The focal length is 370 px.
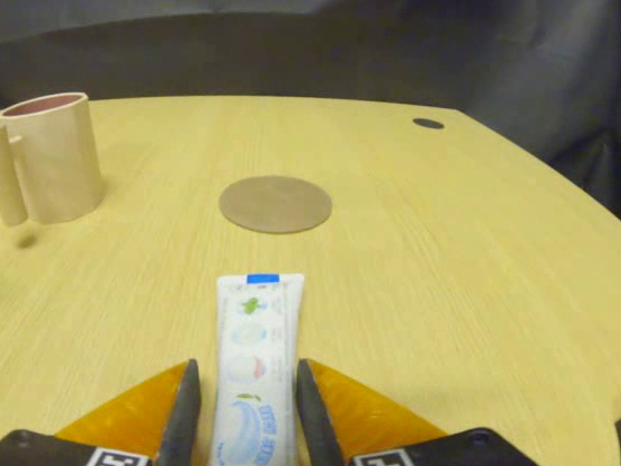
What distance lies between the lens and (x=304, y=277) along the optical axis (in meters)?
0.221

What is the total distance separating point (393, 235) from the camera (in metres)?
0.269

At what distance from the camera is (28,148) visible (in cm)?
19.1

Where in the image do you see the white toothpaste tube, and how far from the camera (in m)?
(256, 330), 0.166 m

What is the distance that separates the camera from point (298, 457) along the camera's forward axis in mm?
115

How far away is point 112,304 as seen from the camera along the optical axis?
0.586 ft

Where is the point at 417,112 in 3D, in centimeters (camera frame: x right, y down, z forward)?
(20.9, -25.1, 61.7)

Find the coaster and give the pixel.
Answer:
(274,203)

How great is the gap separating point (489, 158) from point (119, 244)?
46.7cm

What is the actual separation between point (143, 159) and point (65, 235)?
0.157 metres

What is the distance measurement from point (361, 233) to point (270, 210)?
7.5cm

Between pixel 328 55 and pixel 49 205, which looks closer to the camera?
pixel 49 205

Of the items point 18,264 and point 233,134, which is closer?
point 18,264

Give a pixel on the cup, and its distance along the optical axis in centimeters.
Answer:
(51, 157), 20.6 centimeters

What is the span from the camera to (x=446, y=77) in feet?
1.993

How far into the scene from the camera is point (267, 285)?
190 mm

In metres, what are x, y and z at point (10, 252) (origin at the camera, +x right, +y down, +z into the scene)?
(-0.218, 0.022, 0.194)

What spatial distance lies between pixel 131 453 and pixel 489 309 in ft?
0.696

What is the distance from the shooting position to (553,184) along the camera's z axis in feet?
1.318

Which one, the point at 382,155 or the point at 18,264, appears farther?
the point at 382,155
